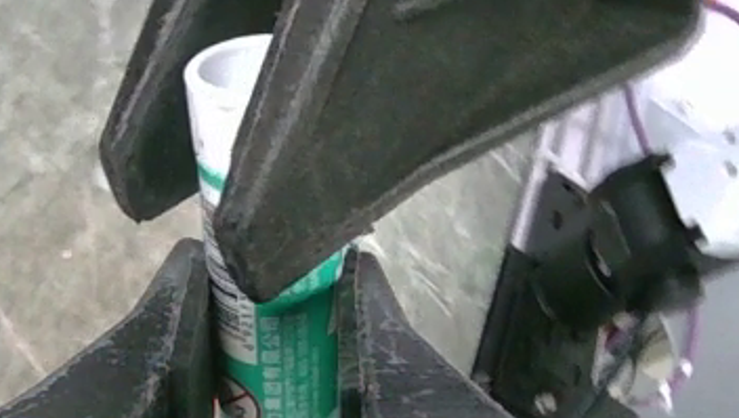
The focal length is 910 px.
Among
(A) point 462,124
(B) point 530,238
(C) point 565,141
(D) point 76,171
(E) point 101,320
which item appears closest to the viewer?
(A) point 462,124

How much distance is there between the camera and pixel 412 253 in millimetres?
612

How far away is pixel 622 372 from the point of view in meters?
0.64

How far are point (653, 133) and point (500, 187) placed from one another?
0.661 ft

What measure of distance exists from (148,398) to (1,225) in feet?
1.43

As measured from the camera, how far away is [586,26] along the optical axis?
13.1 cm

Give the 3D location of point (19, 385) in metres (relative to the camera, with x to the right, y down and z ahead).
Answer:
(-0.175, 0.088, 0.451)

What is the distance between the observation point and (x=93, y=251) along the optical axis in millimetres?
501

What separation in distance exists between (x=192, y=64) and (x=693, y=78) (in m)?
0.80

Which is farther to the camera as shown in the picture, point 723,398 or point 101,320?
point 723,398

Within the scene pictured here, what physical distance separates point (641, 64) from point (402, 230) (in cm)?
48.9

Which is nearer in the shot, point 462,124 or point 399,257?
point 462,124

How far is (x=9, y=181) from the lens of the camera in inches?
19.48

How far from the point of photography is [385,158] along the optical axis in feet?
0.38

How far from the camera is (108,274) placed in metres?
0.50

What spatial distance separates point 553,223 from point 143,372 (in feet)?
2.00

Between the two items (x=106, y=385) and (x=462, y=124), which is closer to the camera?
(x=106, y=385)

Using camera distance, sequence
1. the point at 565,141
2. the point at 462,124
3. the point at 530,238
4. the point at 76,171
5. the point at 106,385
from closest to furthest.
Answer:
the point at 106,385 → the point at 462,124 → the point at 76,171 → the point at 530,238 → the point at 565,141

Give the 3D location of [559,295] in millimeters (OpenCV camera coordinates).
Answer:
(126, 56, 615)

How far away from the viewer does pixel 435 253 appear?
0.62m

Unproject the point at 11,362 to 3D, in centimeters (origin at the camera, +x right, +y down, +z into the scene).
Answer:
(-18.1, 7.7, 45.4)

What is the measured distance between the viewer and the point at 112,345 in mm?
99

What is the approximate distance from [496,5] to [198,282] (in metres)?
0.06
